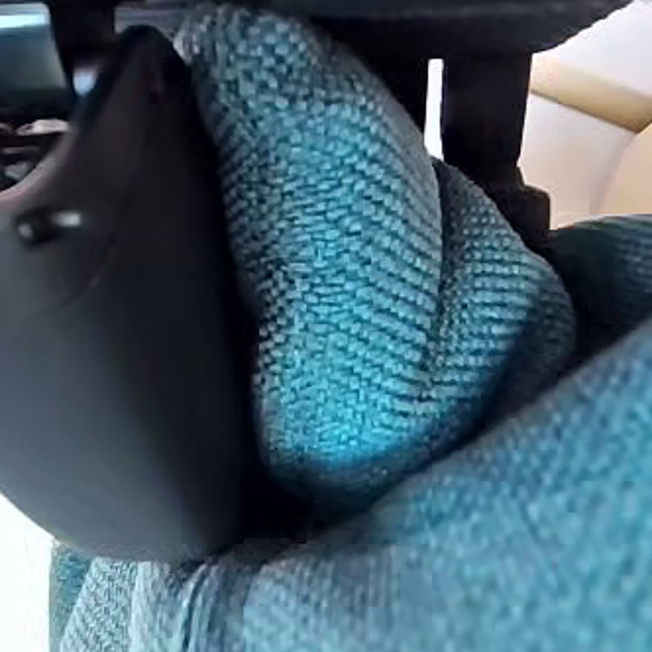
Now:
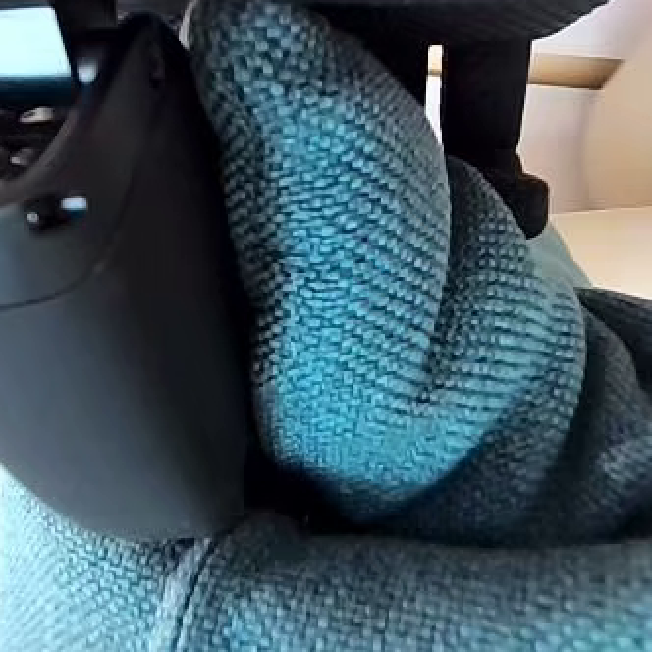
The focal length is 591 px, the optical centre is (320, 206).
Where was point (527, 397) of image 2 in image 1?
moved
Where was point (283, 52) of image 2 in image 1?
moved
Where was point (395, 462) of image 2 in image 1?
moved
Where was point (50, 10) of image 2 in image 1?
moved
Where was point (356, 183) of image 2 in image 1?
moved
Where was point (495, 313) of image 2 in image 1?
moved
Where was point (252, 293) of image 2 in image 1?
moved
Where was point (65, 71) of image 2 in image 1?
moved
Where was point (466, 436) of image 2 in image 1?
moved
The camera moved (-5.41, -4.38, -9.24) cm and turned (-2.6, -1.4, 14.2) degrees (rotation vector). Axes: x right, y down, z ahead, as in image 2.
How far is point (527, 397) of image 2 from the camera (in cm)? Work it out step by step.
Same point in image 1: it moved, so can't triangulate
Depth ≈ 7.0 cm
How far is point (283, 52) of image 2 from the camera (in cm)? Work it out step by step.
Same point in image 1: it moved, so can't triangulate
Depth ≈ 5.8 cm
